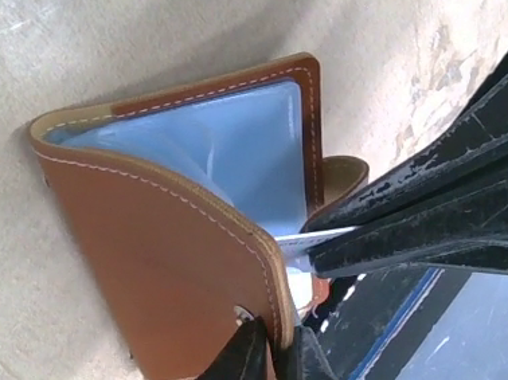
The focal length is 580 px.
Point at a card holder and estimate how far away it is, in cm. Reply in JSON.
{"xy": [159, 177], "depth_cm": 12.3}
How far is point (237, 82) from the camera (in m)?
0.15
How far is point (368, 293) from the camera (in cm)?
30.1
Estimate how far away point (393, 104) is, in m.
0.25
